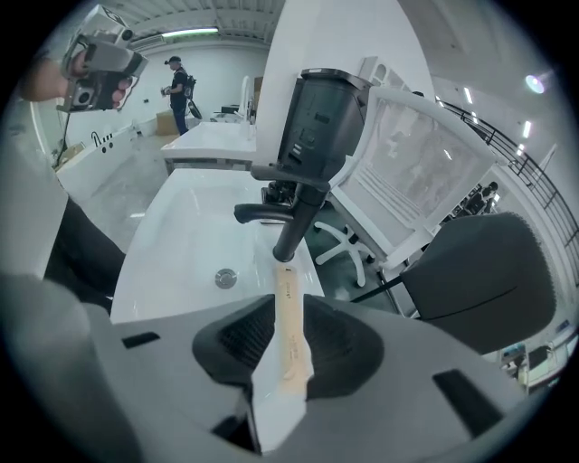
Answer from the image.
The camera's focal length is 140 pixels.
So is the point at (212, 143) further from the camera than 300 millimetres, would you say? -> Yes.
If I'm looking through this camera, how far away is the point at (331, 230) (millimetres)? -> Roughly 912 millimetres.
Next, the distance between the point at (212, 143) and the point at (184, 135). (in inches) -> Roughly 11.3 inches.
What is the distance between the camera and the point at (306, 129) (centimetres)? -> Roughly 84.7 centimetres.
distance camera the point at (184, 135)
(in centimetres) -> Roughly 60.6 centimetres.
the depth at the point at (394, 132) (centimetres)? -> Roughly 31.8 centimetres.
